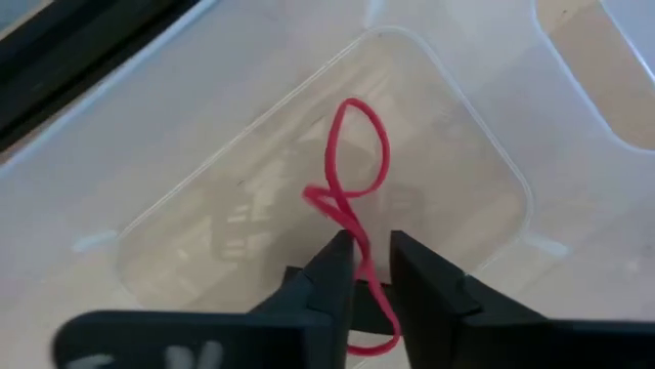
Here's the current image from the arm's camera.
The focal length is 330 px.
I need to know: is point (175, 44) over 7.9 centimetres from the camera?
Yes

